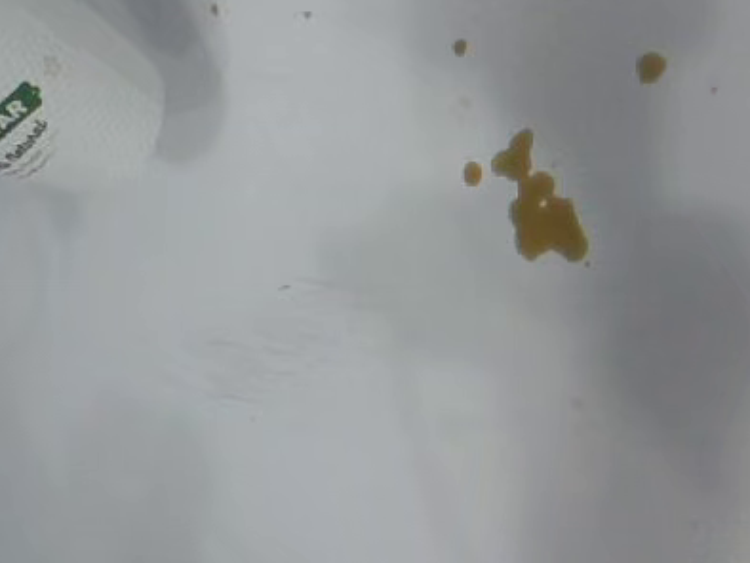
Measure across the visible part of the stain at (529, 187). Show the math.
Real size ≈ 4.4 cm
Edges: (510, 139), (555, 252)
Size in the image = √((555 − 510)² + (252 − 139)²) = 122 px
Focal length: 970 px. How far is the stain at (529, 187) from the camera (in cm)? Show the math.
Depth = focal length × real size / size in the image = 970 × 4.4 / 122 = 35.0 cm
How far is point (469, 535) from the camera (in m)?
0.369
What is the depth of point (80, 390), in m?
0.494
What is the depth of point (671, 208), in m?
0.316
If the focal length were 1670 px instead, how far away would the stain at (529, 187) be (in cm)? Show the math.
Depth = focal length × real size / size in the image = 1670 × 4.4 / 122 = 60.2 cm
